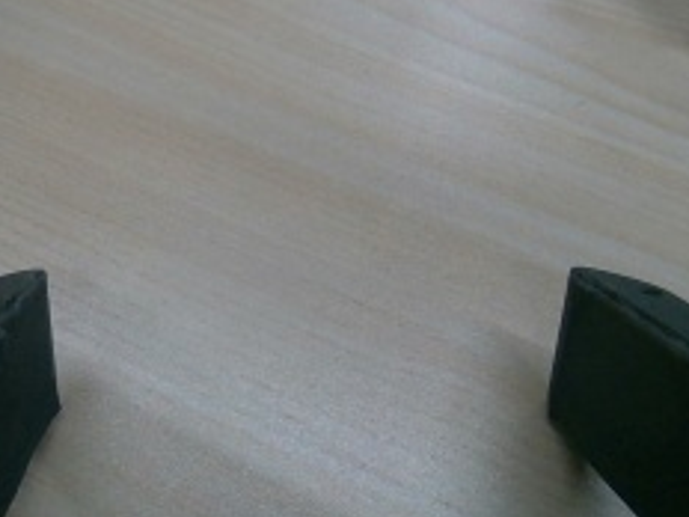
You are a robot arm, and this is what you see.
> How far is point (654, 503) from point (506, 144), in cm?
Just about 7.6 cm.
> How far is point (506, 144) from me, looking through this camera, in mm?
I'd say 135 mm.
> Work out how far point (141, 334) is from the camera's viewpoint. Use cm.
I'd say 10.5 cm.
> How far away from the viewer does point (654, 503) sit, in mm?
Looks like 77 mm.
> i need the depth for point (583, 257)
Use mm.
That's 124 mm.
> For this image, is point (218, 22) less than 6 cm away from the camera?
No.
